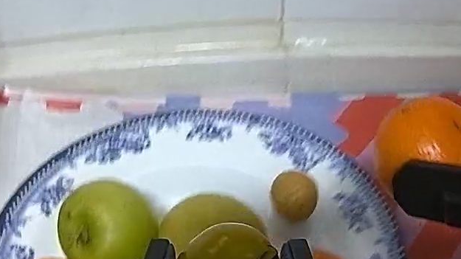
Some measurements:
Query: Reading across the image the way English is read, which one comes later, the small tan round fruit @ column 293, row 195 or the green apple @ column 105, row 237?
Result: the small tan round fruit
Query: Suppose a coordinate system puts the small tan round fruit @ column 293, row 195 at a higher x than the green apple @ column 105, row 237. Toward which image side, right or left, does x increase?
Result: right
